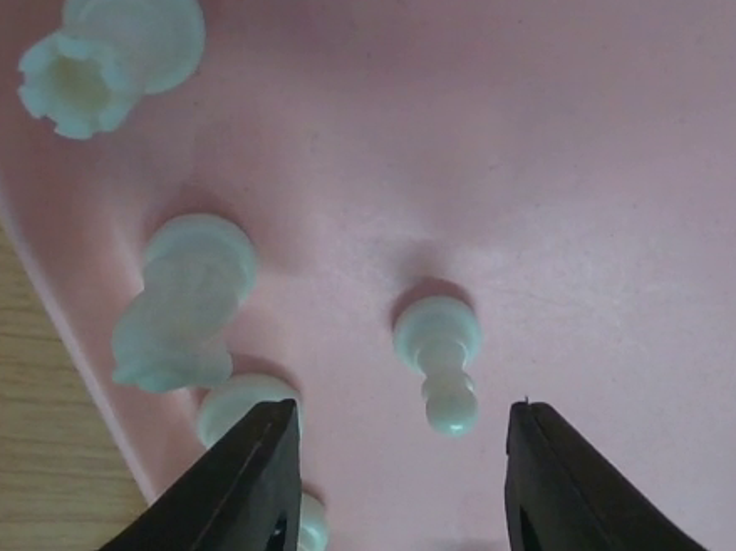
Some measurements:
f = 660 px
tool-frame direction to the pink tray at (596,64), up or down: Up.
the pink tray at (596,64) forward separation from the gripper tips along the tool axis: 2.7 centimeters.
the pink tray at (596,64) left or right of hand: Right.
